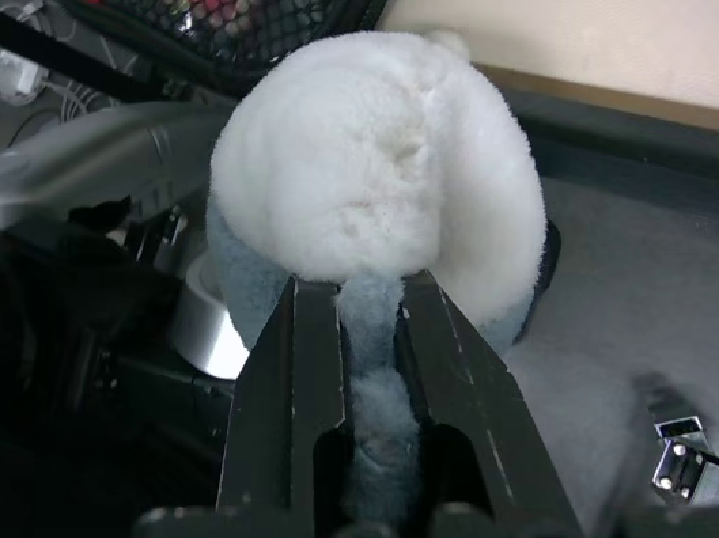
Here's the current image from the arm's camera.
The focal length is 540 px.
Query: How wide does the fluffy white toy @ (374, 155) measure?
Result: 6.6 cm
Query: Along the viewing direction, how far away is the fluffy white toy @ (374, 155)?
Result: 8.7 cm
